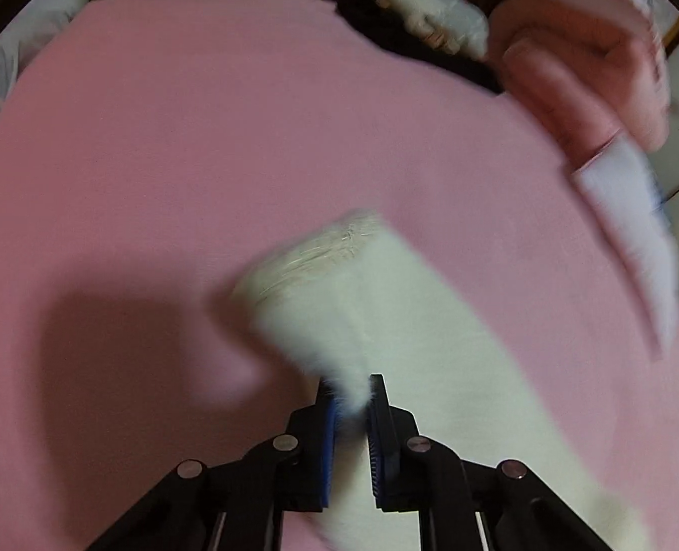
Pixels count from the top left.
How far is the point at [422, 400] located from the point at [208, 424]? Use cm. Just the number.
11.1
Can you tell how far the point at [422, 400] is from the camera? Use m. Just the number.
0.155
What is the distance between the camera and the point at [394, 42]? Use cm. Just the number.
44.1
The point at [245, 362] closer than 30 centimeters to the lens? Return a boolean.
true
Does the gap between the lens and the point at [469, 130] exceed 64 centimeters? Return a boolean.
false
